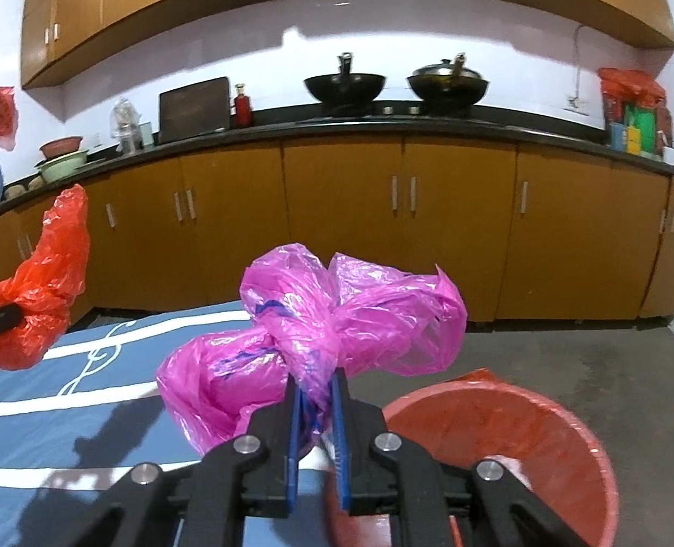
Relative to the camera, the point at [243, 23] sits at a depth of 1.3 metres.
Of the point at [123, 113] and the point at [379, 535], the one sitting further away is the point at [123, 113].
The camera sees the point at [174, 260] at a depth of 1.2 metres.
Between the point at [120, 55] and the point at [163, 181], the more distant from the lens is the point at [120, 55].
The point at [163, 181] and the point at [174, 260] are 0.3 metres apart.
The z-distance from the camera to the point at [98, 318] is 1.4 metres.
